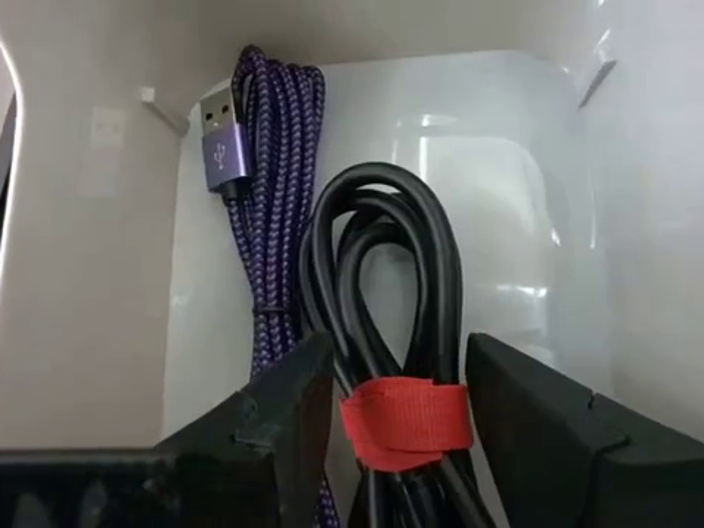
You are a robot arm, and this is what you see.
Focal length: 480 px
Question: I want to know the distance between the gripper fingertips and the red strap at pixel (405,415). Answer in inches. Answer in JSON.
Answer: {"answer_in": 0.6}

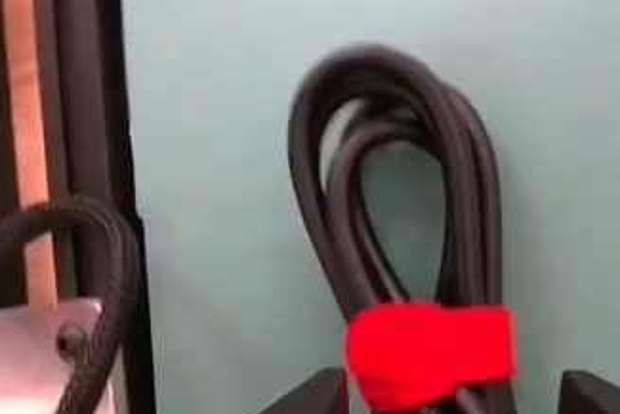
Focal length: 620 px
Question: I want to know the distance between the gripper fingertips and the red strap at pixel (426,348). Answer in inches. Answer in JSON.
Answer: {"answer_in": 0.6}

